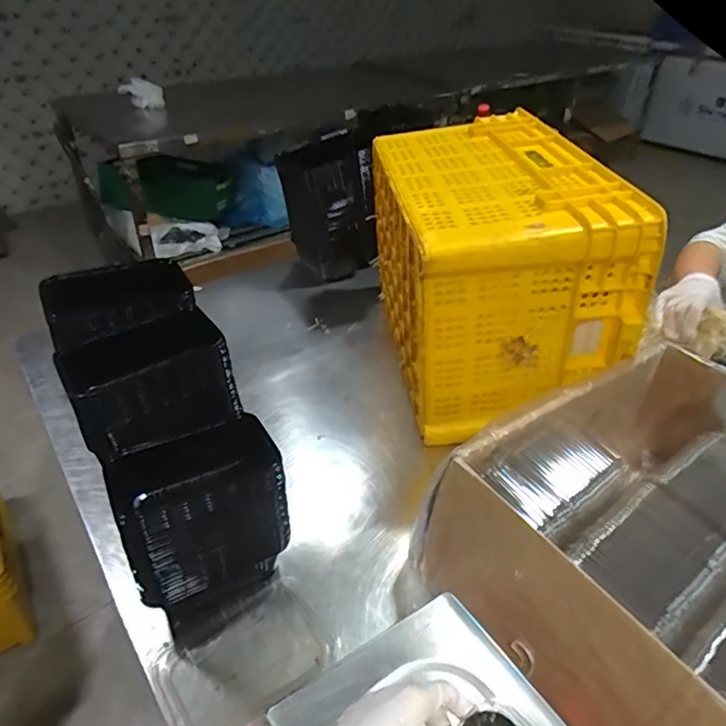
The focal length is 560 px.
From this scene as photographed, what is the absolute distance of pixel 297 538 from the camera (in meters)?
0.78

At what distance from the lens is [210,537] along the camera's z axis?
2.011 feet

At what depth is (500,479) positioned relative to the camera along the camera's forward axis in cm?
63.1

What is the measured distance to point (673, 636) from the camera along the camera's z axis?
484 millimetres

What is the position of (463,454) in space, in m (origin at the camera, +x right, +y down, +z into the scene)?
(0.115, 0.105, 0.643)

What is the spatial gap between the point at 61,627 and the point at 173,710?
41.54 inches

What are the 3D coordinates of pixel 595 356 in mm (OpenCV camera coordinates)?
(352, -10, 847)

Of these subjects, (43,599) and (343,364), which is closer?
(343,364)

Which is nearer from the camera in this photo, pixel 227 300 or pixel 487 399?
pixel 487 399

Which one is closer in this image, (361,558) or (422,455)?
(361,558)

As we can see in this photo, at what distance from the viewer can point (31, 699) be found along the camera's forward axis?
137.4 cm

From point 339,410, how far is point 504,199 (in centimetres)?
44.5

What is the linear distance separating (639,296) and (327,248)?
2.536 ft

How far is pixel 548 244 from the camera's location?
725mm

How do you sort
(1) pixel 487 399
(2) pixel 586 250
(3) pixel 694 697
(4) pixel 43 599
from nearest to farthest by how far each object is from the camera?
(3) pixel 694 697, (2) pixel 586 250, (1) pixel 487 399, (4) pixel 43 599

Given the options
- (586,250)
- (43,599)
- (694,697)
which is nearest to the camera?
(694,697)

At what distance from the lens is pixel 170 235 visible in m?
2.67

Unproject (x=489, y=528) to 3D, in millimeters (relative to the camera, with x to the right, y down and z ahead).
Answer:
(137, 180, 606)

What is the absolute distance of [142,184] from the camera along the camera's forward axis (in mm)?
2595

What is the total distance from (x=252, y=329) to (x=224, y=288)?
17.7cm

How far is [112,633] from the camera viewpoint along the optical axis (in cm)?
144.3

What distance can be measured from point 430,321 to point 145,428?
1.296 ft

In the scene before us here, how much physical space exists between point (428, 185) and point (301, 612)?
65.0cm
